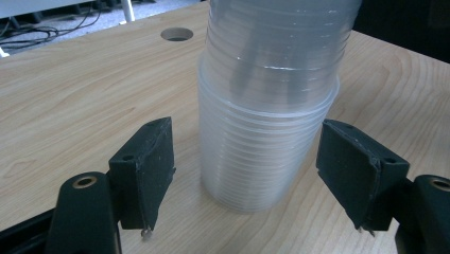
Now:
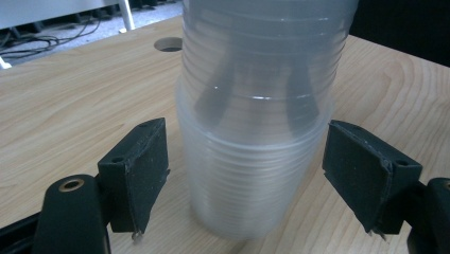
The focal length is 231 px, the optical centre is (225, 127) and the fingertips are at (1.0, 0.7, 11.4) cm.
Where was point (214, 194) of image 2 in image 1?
[227, 162]
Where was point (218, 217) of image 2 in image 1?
[228, 188]
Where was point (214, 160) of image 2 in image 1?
[230, 127]
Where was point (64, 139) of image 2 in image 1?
[77, 120]
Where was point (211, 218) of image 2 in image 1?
[222, 190]
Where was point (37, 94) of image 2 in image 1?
[49, 78]
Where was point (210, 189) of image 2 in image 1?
[224, 158]
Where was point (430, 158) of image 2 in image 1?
[423, 144]
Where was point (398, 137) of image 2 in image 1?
[394, 124]
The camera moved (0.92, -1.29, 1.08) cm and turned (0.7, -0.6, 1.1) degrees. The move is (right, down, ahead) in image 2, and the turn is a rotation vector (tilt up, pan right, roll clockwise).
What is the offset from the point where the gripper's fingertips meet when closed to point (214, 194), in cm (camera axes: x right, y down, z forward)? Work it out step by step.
Match in image 1: (227, 162)
Lens distortion: small
Corrected for the turn = (227, 162) rotated by (-0.7, 0.6, -1.1) degrees = (230, 165)
Parallax in y = 165 - 194 = -29 px
Pixels from centre = 165 - 127 = 38 px
Depth = (focal length × move down - pixels from centre × move ahead) / parallax = (231 × (-1.29) - 38 × 1.08) / (-29) = (-297.99 - 41.04) / (-29) = -339.03 / (-29) = 11.7 cm
Right of the camera = (x - centre x) × depth / focal length = (214 - 225) × 11.7 / 231 = -0.6 cm
Down from the camera = (y - centre y) × depth / focal length = (194 - 127) × 11.7 / 231 = 3.4 cm
Offset = (right, down, depth) - fingertips = (-0.6, 3.4, 11.7) - (1.0, 0.7, 11.4) = (-1.6, 2.7, 0.3) cm
Between the fingers? no
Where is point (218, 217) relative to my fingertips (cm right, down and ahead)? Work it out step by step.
Match in image 1: (228, 188)
Lens distortion: small
Corrected for the turn = (228, 188) rotated by (-0.7, 0.6, -1.1) degrees = (232, 191)
Parallax in y = 191 - 217 = -26 px
Pixels from centre = 191 - 127 = 64 px
Depth = (focal length × move down - pixels from centre × move ahead) / parallax = (231 × (-1.29) - 64 × 1.08) / (-26) = (-297.99 - 69.12) / (-26) = -367.11 / (-26) = 14.1 cm
Right of the camera = (x - centre x) × depth / focal length = (218 - 225) × 14.1 / 231 = -0.4 cm
Down from the camera = (y - centre y) × depth / focal length = (217 - 127) × 14.1 / 231 = 5.5 cm
Offset = (right, down, depth) - fingertips = (-0.4, 5.5, 14.1) - (1.0, 0.7, 11.4) = (-1.4, 4.8, 2.7) cm
Between the fingers? no
